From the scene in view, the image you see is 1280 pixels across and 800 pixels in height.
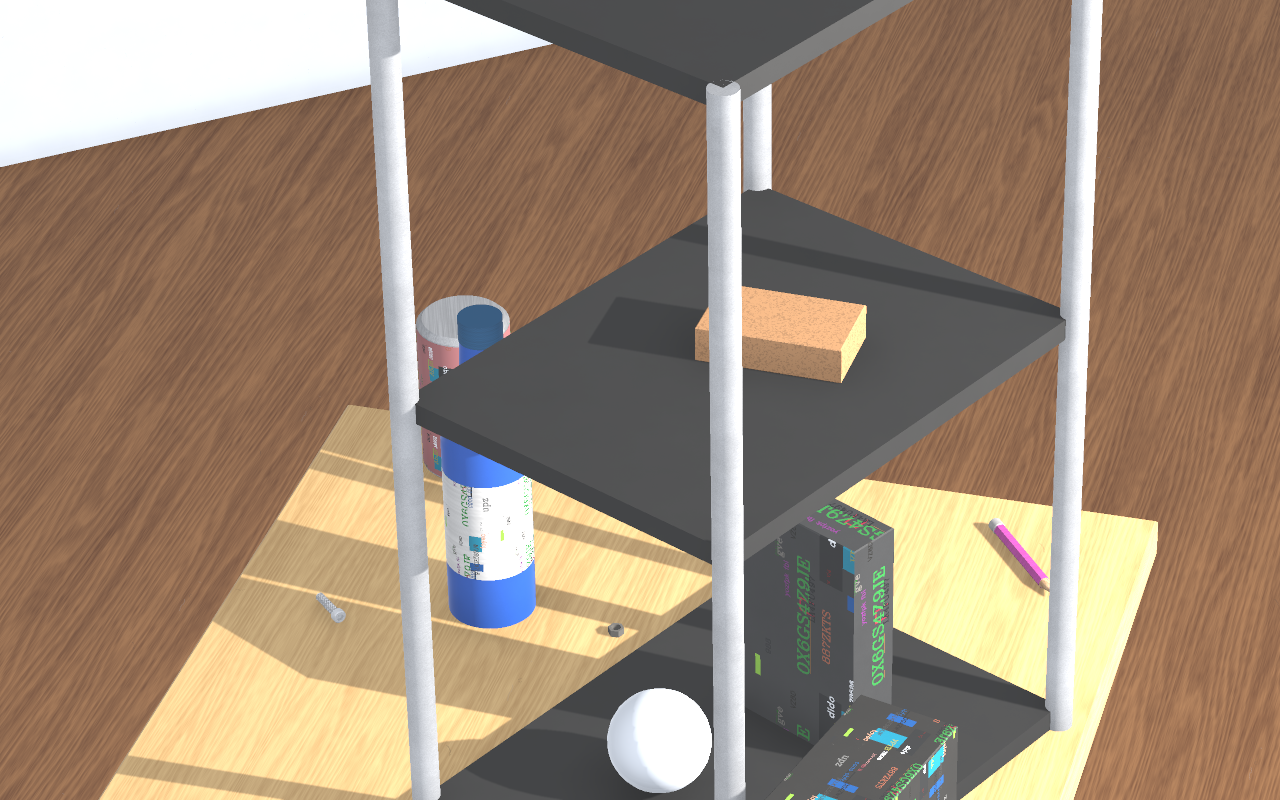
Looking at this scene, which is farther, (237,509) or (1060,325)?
(237,509)

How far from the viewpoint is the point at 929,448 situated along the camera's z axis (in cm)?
474.5

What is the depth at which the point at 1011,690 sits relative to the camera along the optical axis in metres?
2.94

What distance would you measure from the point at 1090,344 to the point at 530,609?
6.456 feet

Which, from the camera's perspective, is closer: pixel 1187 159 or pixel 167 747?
pixel 167 747

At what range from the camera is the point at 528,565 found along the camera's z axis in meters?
3.02

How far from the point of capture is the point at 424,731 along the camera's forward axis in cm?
281.5

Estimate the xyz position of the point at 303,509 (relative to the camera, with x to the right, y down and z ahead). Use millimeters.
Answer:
(-238, 78, 3157)

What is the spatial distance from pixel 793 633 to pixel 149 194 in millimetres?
2499

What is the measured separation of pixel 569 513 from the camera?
3146 millimetres

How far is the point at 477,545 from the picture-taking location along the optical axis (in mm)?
2994

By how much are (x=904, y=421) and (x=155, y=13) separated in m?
2.75

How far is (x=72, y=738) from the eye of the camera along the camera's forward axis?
4.34 meters

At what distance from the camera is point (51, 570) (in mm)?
4583

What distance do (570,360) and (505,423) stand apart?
7.9cm

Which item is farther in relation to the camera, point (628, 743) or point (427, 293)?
point (427, 293)

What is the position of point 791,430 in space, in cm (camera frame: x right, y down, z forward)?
(9.0, 1.8, 265.3)
